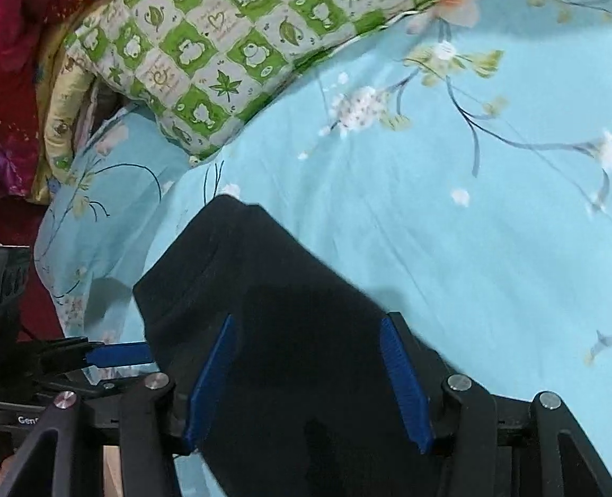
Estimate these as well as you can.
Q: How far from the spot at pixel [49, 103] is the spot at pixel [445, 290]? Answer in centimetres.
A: About 43.4 centimetres.
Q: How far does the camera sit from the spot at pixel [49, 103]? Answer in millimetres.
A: I'd say 267 millimetres.
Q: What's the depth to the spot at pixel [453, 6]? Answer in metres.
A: It's 0.204 metres away.
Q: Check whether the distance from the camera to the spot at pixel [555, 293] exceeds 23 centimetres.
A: No.
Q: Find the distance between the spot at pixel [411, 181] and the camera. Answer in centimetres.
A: Somewhere near 18.4 centimetres.
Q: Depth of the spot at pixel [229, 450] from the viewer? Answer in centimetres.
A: Somewhere near 15.3 centimetres.
